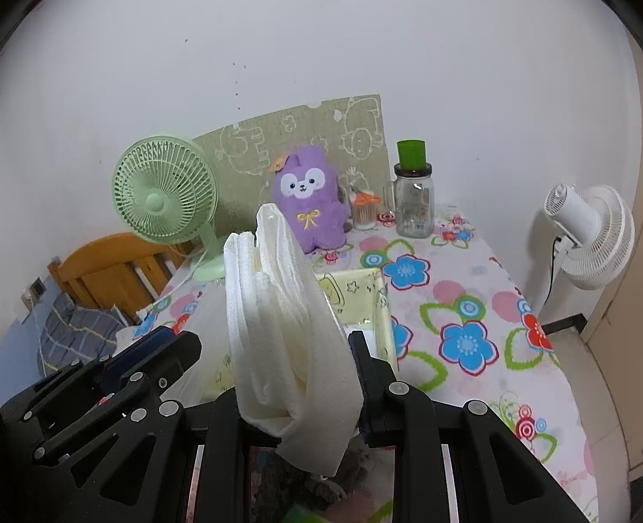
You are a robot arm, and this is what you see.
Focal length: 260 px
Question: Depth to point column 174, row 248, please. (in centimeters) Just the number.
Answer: 65.3

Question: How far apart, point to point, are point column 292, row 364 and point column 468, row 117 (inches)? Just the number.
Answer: 25.0

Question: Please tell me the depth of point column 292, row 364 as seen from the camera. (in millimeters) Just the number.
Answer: 68

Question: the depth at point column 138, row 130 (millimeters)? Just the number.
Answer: 497

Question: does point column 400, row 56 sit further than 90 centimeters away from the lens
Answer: No.

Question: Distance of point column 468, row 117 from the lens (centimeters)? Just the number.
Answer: 46.1

